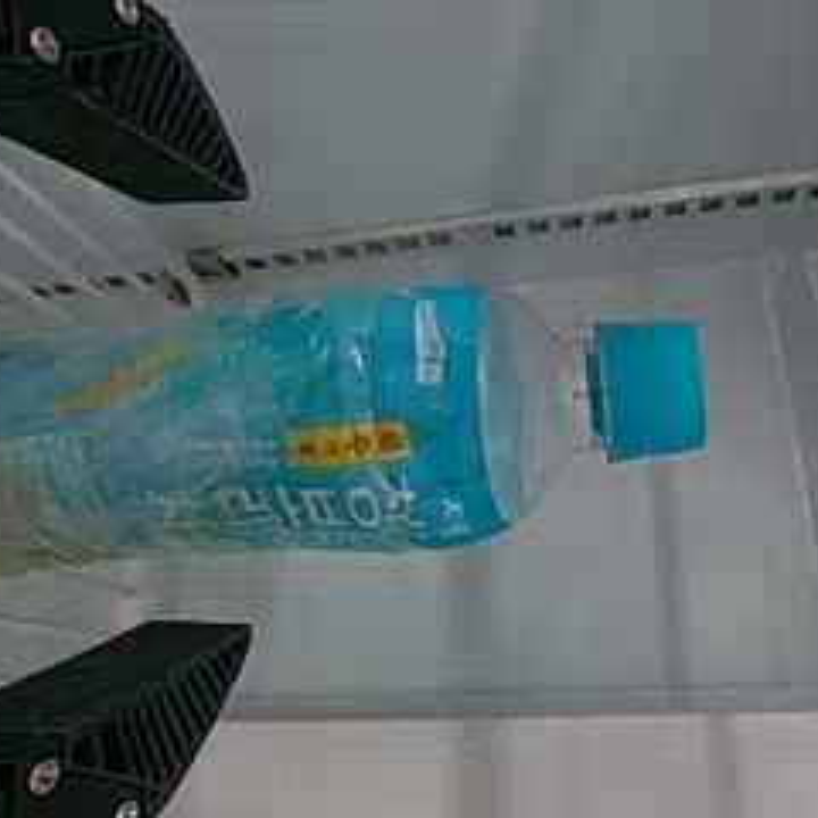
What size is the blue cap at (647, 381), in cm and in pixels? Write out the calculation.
Physical span: about 2.7 cm
Endpoints: (644, 326), (651, 455)
Span in the image = sqrt((651 - 644)^2 + (455 - 326)^2) = 129 px
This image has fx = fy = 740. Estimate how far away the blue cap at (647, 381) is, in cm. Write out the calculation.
Depth = focal length * physical span / span in the image = 740 * 2.7 / 129 = 15.5 cm
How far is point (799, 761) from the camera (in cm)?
23.5
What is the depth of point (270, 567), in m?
0.31
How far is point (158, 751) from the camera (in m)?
0.13
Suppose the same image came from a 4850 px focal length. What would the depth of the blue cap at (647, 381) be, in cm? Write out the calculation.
Depth = focal length * physical span / span in the image = 4850 * 2.7 / 129 = 101.5 cm
